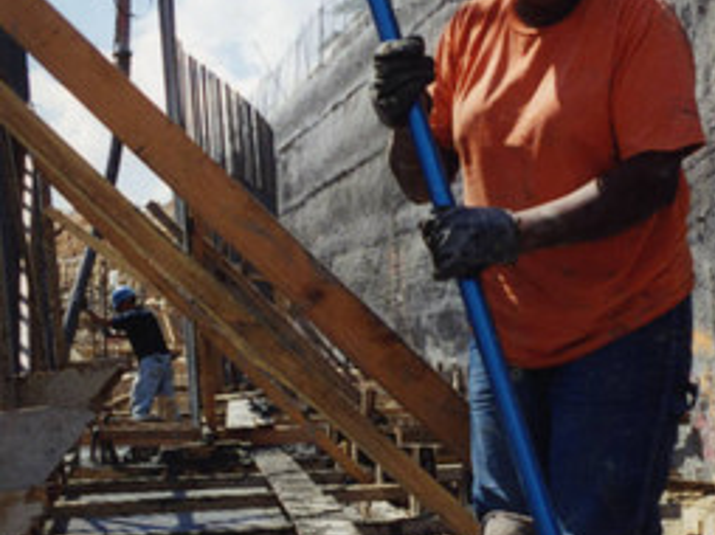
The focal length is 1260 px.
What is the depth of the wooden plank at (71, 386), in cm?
372.9
